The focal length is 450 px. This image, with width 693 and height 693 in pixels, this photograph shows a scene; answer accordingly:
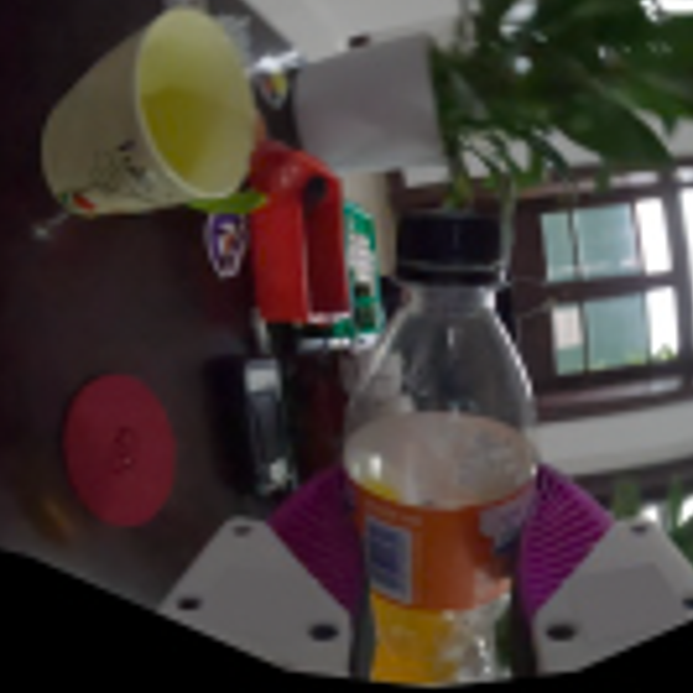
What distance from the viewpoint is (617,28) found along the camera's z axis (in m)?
0.314

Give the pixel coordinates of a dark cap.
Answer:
(455, 237)

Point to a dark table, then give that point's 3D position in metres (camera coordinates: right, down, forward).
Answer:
(59,320), at (-0.153, -0.006, 0.203)

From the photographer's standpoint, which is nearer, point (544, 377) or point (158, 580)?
point (158, 580)

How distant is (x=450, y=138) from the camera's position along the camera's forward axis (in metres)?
0.436

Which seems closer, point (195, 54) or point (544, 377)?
point (195, 54)

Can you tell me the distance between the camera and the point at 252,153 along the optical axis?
214 millimetres

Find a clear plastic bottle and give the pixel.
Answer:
(440, 476)

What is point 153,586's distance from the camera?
234 millimetres

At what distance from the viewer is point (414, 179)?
3281mm

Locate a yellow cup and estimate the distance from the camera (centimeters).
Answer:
[158,112], 22.1 centimeters

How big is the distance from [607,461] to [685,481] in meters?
0.699

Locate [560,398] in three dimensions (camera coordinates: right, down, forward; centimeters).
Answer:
(160.4, 44.3, 321.0)

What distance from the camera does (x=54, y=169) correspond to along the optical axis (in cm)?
18.1

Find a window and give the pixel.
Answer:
[643, 278]

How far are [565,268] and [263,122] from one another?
11.199 feet

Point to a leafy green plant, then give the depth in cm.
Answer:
[580,49], 33.0 cm

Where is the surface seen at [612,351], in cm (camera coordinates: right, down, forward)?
(209.3, 10.2, 320.2)

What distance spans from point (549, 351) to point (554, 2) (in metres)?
3.424

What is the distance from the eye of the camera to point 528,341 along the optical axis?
3.452 metres

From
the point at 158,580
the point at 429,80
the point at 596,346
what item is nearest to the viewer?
the point at 158,580

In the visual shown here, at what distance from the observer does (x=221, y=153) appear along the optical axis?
215 mm

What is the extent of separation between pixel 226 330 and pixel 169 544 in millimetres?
169
